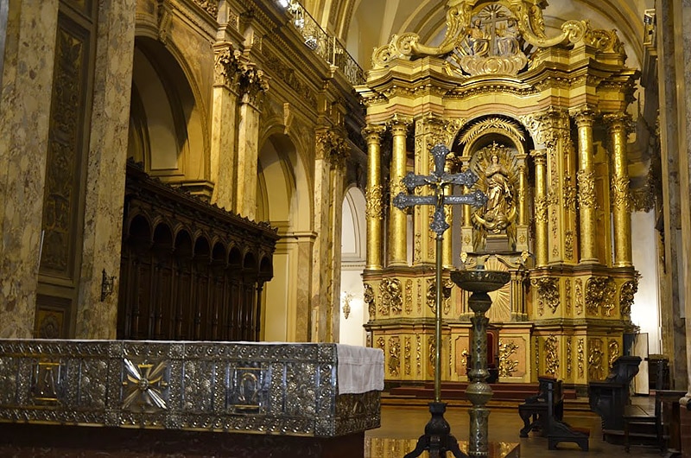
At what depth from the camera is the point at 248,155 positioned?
1355 cm

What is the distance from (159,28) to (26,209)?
5.52 metres

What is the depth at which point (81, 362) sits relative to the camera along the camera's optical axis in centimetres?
511

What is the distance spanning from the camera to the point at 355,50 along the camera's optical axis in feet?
66.9

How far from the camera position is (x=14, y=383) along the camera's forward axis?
5.18m

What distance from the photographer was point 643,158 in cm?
2034

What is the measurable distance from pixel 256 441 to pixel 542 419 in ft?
19.5

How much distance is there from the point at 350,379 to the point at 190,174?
8.36 meters

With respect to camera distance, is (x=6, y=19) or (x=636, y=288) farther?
(x=636, y=288)

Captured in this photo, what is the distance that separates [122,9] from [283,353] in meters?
4.27

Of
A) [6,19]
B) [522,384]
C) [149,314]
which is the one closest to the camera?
[6,19]

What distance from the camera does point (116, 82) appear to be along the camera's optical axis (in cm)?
755

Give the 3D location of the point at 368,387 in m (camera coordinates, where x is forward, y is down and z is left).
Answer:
(5.17, 0.97, -0.14)

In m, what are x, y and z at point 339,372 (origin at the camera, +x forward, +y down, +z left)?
(4.76, 0.81, 0.04)

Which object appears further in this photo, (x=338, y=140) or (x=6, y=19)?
(x=338, y=140)

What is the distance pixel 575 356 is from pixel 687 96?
983 centimetres

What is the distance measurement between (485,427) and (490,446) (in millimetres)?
2011

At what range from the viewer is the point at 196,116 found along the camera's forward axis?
1264 cm

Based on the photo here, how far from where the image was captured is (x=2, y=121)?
6.29 meters

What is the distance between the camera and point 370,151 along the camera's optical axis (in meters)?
17.9

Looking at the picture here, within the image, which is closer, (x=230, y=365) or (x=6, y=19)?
(x=230, y=365)

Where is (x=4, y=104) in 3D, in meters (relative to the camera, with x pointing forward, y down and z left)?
(6.31, -0.93, 2.55)

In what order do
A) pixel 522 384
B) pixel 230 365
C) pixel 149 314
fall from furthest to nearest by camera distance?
1. pixel 522 384
2. pixel 149 314
3. pixel 230 365
